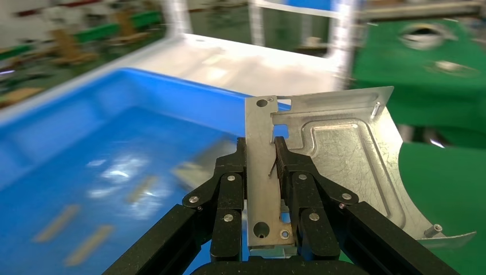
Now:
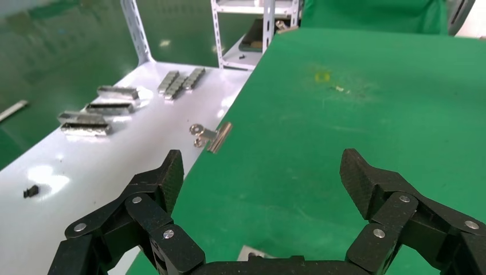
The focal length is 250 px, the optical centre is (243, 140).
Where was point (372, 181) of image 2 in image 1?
on the gripper
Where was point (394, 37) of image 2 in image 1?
[457, 158]
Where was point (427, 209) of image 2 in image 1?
on the gripper
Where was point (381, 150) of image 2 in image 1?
out of view
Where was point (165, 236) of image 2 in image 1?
on the gripper
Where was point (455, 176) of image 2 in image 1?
out of view
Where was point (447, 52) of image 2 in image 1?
out of view
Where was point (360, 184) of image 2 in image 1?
on the gripper
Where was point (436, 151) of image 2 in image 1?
out of view
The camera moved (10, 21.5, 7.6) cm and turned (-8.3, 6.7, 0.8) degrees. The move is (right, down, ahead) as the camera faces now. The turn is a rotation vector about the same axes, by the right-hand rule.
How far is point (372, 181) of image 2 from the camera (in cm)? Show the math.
Match in image 1: it moves with the camera, so can't triangulate
Depth ≈ 12.0 cm
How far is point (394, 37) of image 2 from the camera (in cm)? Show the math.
Match in image 1: (457, 158)
Lens distortion: small
With the camera's turn undone = (457, 158) rotated by (8.3, -6.7, -0.8) degrees = (411, 119)
Shift in y = 119 - 37 = 82 px
Pixels from centre = 119 - 140 = -21 px
Depth = (focal length * move down - pixels from centre * move ahead) / shift = (250 * 21.5 - (-21) * 7.6) / 82 = (5375 - (-159.6)) / 82 = 5534.6 / 82 = 67.5 cm
